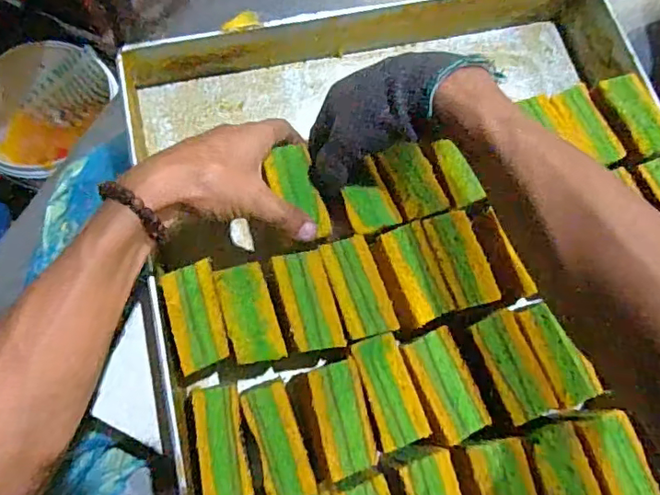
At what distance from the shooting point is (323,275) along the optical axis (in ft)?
1.285

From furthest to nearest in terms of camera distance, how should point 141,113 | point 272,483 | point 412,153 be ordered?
point 141,113
point 412,153
point 272,483

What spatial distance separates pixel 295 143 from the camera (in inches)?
15.86

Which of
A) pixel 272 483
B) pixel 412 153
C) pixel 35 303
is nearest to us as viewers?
pixel 35 303

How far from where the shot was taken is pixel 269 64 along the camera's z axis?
18.89 inches

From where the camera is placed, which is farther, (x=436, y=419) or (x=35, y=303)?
(x=436, y=419)

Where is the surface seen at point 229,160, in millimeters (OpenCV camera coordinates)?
(-66, -58, 339)

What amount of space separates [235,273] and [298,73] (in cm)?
21.8

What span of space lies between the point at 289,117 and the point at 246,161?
0.146 metres

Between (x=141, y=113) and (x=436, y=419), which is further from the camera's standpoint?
(x=141, y=113)

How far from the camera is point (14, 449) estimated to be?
0.270 metres

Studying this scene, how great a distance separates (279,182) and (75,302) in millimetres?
169

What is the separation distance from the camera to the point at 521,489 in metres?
0.375

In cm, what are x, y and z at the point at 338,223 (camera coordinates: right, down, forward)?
(0.5, -2.0, 40.1)

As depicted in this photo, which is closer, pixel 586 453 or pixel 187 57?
pixel 586 453

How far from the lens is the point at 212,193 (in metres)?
0.323

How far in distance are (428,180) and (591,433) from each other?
0.204 m

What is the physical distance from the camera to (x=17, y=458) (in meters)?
0.273

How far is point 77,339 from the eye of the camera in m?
0.289

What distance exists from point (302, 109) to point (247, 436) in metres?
0.281

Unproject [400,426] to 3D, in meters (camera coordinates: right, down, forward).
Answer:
(0.046, 0.119, 0.379)

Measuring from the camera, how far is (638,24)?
2.358 ft

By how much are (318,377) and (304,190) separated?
135mm
